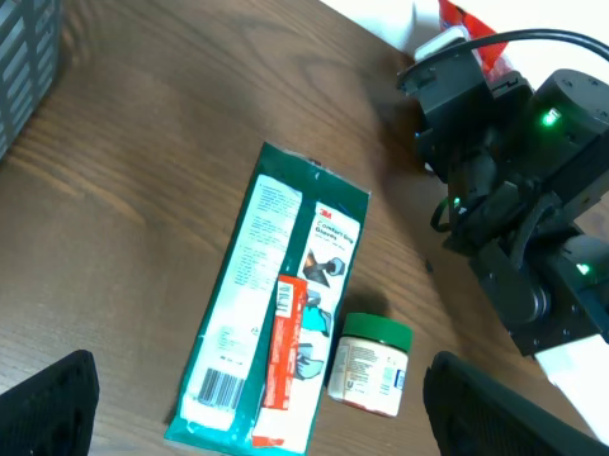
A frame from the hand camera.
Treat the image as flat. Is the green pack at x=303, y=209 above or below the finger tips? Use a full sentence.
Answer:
In the image, the green pack at x=303, y=209 is above the finger tips.
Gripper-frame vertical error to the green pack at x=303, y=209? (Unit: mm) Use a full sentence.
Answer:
The up/down move of the end effector in its own frame that lines it up with the green pack at x=303, y=209 is 102 millimetres down.
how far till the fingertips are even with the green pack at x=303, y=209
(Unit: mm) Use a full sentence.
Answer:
Depth-wise, along the approach, the green pack lies in front of the fingers by 328 millimetres.
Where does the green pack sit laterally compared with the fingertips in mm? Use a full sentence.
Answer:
Relative to the jaws, the side-to-side position of the green pack is 48 millimetres right.
